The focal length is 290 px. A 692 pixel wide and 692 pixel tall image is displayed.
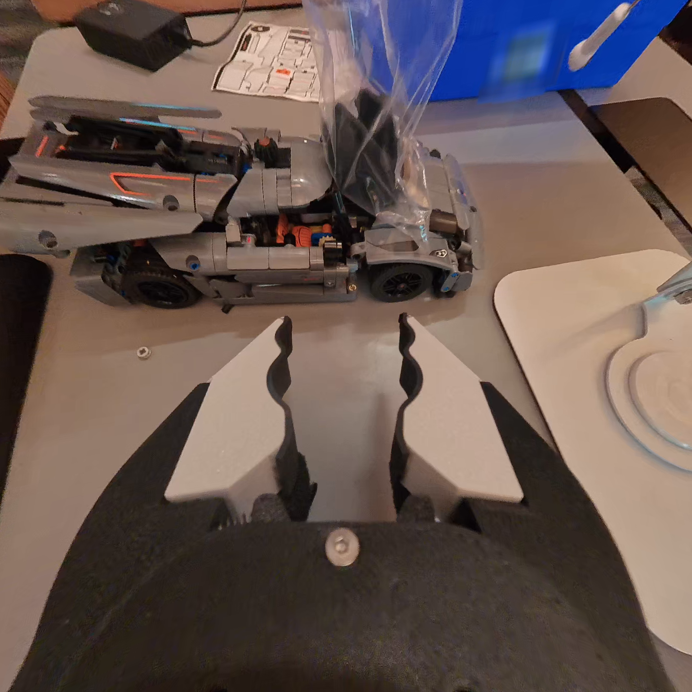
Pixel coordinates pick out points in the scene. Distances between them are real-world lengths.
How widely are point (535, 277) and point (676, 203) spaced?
0.553 feet

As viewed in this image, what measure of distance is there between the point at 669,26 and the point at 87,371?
2.583 meters

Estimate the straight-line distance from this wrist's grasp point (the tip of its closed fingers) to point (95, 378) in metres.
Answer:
0.176

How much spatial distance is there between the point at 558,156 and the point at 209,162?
31.5 cm

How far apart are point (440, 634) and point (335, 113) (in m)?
0.191

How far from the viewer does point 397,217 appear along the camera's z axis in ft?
0.582

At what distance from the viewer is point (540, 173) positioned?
0.890 ft

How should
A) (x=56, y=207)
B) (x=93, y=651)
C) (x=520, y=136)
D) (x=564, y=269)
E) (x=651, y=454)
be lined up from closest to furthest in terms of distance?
(x=93, y=651) → (x=56, y=207) → (x=651, y=454) → (x=564, y=269) → (x=520, y=136)

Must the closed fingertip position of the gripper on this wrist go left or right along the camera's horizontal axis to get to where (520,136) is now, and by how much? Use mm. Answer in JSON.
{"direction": "right", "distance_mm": 174}

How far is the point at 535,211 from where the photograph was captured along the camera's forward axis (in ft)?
0.832

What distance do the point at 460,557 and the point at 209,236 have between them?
190 millimetres

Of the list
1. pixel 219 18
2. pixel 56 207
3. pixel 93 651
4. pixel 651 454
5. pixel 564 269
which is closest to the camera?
pixel 93 651

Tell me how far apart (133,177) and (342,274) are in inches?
4.90

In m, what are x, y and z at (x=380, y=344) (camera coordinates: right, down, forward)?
(0.025, -0.001, 0.205)

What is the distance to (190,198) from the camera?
16.2cm

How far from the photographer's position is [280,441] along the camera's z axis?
72 mm

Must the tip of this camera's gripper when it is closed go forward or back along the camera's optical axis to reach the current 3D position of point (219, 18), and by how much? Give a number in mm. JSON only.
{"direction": "forward", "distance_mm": 221}

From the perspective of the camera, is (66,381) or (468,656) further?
(66,381)

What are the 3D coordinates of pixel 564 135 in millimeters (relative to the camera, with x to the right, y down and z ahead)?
(220, -212, 292)

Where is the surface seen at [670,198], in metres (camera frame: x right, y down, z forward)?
(0.290, -0.132, 0.259)

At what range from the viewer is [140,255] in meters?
0.184

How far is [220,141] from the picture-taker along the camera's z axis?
0.582 ft

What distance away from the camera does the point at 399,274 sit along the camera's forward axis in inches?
7.56

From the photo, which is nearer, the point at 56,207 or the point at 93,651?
the point at 93,651

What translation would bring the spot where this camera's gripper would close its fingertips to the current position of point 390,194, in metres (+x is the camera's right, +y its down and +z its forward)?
(0.025, -0.074, 0.017)

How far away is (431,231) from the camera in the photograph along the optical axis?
0.186 m
